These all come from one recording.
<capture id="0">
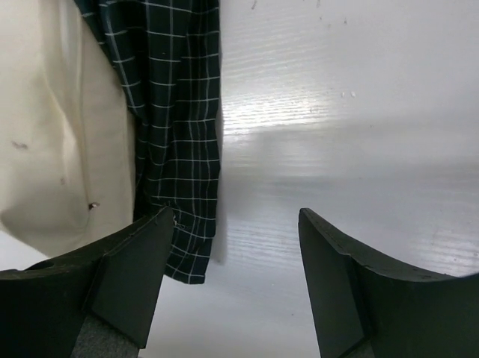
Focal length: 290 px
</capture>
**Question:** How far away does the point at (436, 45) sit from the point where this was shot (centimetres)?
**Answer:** 17.2 cm

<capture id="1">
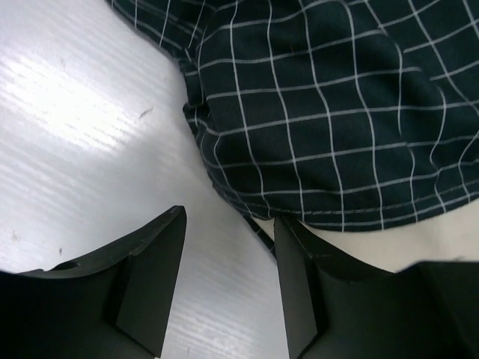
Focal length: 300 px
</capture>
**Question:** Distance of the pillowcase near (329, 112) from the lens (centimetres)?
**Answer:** 13.4 cm

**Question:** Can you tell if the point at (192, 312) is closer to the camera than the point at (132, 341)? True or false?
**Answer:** false

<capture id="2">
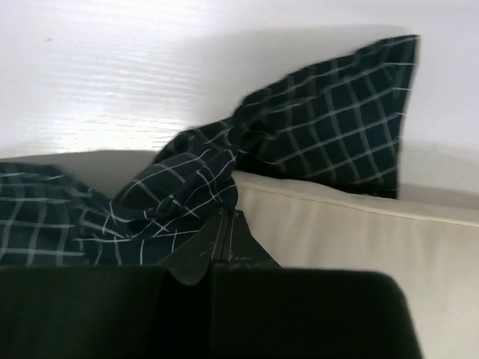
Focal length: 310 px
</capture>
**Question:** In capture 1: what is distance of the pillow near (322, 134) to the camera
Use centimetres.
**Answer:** 13.4 cm

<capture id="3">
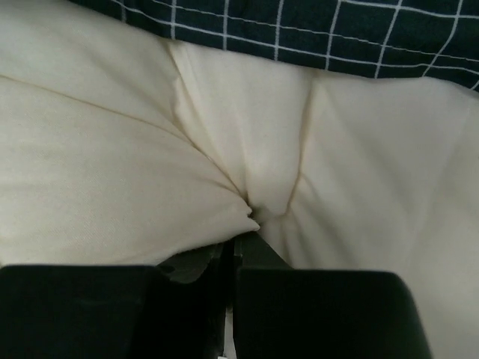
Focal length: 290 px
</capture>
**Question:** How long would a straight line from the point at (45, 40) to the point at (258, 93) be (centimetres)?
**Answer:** 8.6 cm

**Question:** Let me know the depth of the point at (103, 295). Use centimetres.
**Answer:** 3.2 cm

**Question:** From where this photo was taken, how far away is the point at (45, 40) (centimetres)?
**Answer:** 11.4 cm

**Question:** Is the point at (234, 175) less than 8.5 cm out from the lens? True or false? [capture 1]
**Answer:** false

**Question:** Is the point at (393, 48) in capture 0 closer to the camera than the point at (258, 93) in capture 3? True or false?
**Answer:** false

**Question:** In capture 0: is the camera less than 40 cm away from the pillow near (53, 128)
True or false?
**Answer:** true

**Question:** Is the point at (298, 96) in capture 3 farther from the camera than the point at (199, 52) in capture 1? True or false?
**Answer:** false

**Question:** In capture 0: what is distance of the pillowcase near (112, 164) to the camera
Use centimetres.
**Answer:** 22.2 cm

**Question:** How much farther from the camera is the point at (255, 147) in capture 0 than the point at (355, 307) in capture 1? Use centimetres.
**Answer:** 18.1 cm

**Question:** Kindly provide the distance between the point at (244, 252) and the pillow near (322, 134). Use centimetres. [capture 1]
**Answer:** 10.3 cm

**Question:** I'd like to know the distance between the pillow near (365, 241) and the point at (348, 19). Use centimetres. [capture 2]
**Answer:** 14.4 cm

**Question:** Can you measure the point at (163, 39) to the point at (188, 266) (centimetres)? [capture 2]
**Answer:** 16.7 cm

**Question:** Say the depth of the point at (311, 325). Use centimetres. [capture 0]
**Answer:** 23.7 cm

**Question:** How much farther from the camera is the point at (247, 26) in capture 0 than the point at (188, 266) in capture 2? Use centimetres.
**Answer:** 13.9 cm

